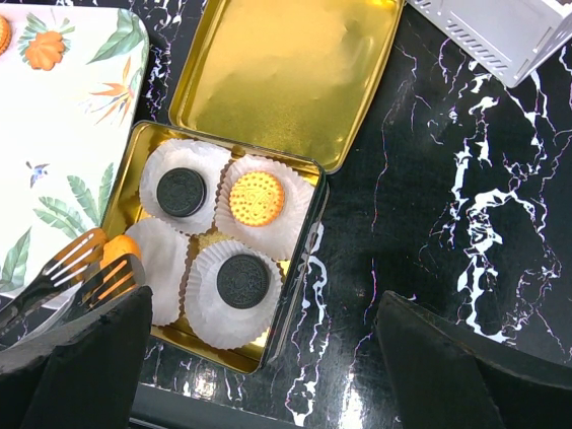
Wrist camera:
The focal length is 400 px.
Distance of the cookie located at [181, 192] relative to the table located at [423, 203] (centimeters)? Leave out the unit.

20.8

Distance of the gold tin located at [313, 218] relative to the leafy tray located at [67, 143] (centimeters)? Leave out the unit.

27.8

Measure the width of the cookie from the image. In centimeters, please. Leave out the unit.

4.8

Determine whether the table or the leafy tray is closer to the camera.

table

